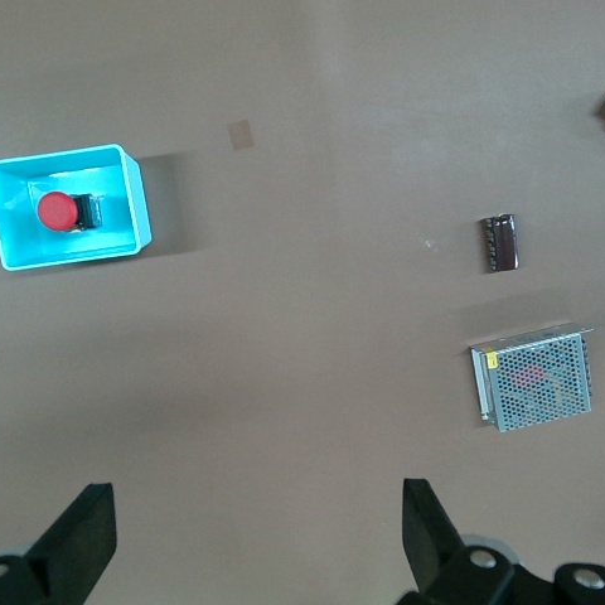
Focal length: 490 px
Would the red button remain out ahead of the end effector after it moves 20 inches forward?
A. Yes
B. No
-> B. No
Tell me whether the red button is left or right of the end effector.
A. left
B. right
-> A. left
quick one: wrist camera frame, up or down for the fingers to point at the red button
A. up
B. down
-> A. up
